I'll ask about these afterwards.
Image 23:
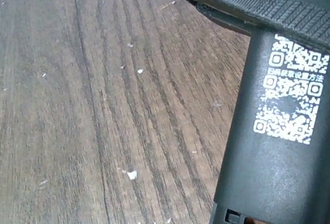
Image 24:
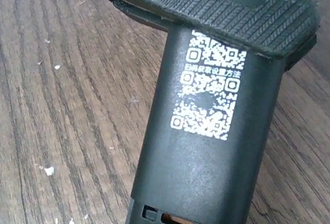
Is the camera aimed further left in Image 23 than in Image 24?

yes

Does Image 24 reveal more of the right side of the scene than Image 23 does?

yes

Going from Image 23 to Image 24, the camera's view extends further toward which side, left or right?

right

